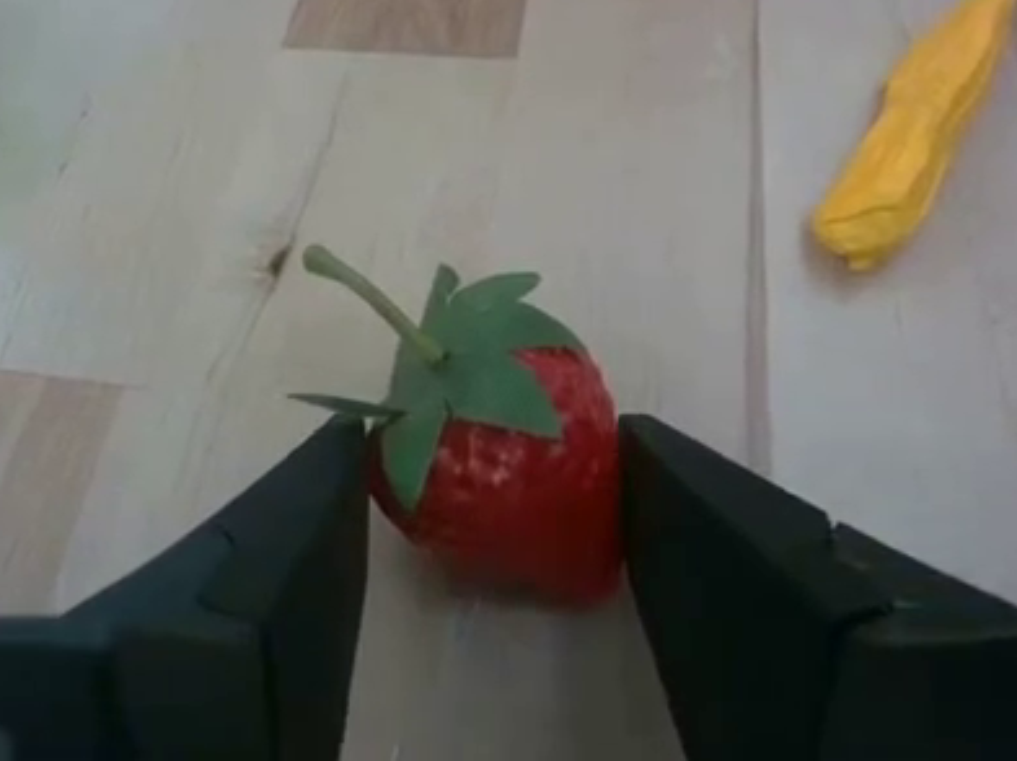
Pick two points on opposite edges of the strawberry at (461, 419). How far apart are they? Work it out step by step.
True span ≈ 3.8 cm
Endpoints: (443, 564), (478, 284)
Span in pixels = √((478 − 443)² + (564 − 284)²) = 282 px
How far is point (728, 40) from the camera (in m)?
0.153
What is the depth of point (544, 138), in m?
0.146
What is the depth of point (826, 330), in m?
0.123
